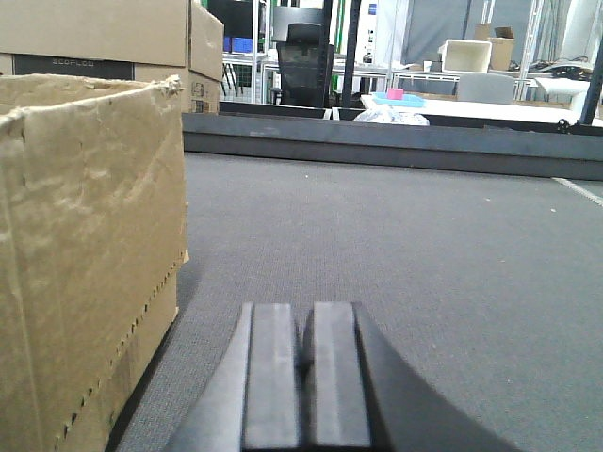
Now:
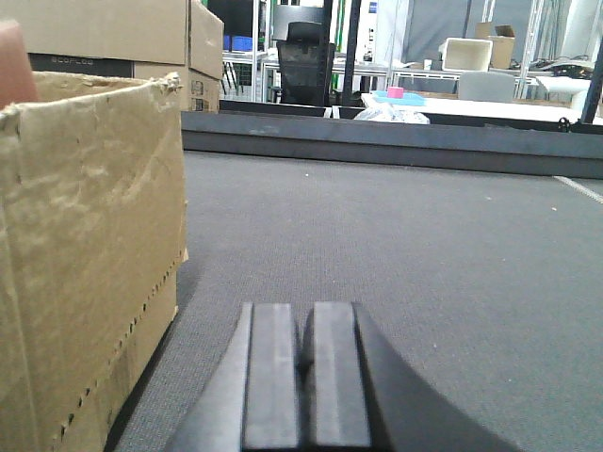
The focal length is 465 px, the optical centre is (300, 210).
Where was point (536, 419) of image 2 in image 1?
[534, 419]
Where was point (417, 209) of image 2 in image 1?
[417, 210]
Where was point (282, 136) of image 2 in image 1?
[282, 137]
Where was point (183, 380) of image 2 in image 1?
[184, 380]
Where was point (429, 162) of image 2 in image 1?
[428, 163]
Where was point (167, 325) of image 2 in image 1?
[168, 326]
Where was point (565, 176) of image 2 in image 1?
[564, 178]
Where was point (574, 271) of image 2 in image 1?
[572, 272]
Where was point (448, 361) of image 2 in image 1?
[447, 361]
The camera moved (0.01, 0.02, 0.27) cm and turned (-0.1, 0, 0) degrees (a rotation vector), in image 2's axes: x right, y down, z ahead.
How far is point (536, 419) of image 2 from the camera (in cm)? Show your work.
In image 1: (534, 419)
Lens distortion: small
Without the rotation = (534, 419) rotated by (0.1, 0, 0) degrees = (534, 418)
Disparity in x = 534 - 536 = -2 px, too small to triangulate
Depth by eye ≈ 31.1 cm
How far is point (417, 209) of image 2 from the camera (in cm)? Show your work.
In image 1: (417, 210)
Lens distortion: small
Without the rotation = (417, 210) rotated by (0.1, 0, 0) degrees = (417, 209)
Disparity in x = 417 - 417 = 0 px, too small to triangulate
Depth by eye ≈ 70.6 cm
